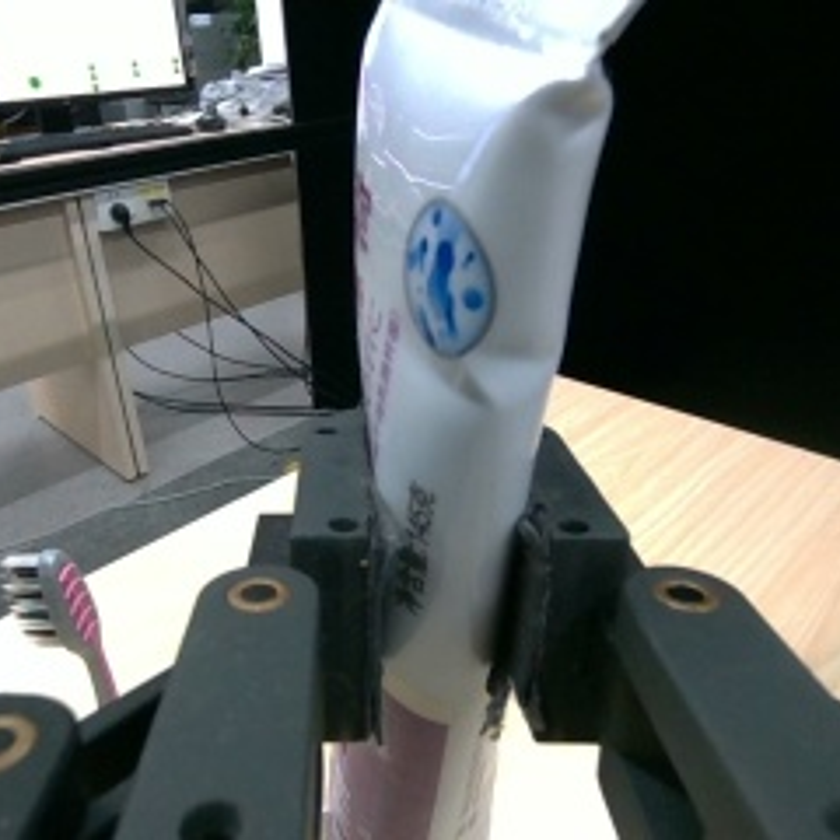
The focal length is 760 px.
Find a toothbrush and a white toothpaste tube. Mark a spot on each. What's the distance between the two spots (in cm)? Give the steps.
Toothbrush: pixel (50, 603), depth ≈ 18.9 cm
White toothpaste tube: pixel (484, 89), depth ≈ 5.9 cm
Offset in the image plane ≈ 11.3 cm
Depth offset = 18.9 - 5.9 = 13.0 cm
Distance = √(offset in the image plane² + depth offset²) = √(11.3² + 13.0²) = 17.2 cm
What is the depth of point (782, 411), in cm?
106.2
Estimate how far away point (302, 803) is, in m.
0.049
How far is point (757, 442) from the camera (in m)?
0.563
